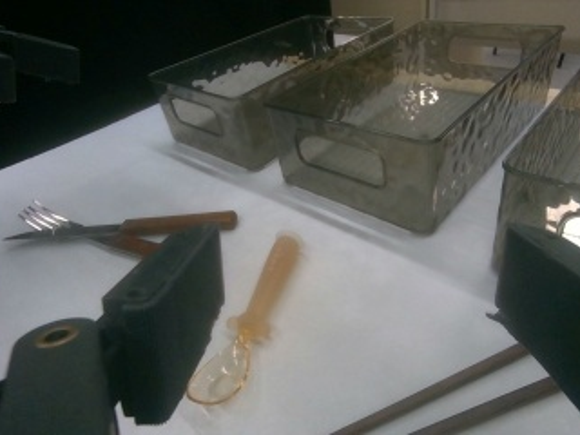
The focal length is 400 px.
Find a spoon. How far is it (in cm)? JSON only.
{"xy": [218, 379], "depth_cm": 21.5}
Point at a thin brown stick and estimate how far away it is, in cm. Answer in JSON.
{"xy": [501, 357], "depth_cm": 20.3}
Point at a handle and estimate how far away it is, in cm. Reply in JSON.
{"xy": [249, 323], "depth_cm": 24.2}
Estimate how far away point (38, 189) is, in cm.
41.4
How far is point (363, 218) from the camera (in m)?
0.31
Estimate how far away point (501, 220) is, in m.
0.22
